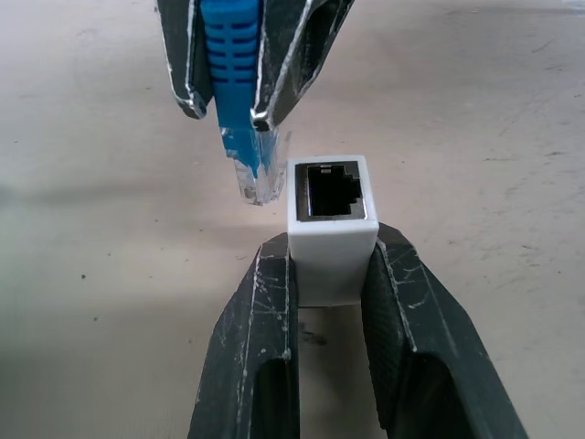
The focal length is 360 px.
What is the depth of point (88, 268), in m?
0.097
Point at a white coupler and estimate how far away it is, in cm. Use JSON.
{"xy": [333, 219], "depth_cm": 7.4}
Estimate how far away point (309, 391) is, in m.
0.076
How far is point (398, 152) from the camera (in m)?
0.119
